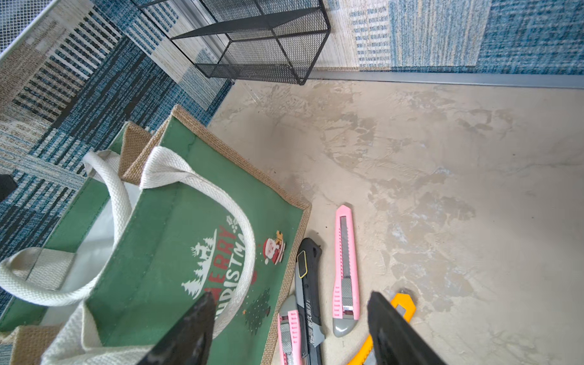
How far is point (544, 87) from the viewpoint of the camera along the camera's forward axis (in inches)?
11.30

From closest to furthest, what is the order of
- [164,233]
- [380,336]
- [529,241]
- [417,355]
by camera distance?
[417,355]
[380,336]
[164,233]
[529,241]

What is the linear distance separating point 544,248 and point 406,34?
0.337 metres

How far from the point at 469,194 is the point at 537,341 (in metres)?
0.143

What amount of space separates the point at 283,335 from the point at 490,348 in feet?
0.740

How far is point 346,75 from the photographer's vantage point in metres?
0.468

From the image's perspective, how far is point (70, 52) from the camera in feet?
1.504

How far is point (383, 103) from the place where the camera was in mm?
392

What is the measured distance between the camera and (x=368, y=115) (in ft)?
1.304

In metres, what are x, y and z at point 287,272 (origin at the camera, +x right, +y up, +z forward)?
(-0.007, -0.131, 0.337)

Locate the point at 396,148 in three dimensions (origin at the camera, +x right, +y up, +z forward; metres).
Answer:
(0.165, 0.050, 0.344)

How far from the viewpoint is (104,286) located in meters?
0.150

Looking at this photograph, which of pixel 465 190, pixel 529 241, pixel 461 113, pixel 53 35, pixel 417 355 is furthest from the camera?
pixel 53 35

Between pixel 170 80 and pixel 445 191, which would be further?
pixel 170 80

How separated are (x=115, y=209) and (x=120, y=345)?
0.369 ft

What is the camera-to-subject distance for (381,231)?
0.304m

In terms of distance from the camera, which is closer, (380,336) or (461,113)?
(380,336)

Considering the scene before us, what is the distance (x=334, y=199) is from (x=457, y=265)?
0.172 metres

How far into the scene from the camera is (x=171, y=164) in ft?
0.611

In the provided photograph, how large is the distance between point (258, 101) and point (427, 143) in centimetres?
41.5

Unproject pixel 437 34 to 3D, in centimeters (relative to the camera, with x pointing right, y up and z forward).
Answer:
(23.0, 21.8, 34.4)

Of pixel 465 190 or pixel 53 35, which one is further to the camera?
pixel 53 35

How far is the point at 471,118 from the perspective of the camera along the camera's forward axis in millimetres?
311
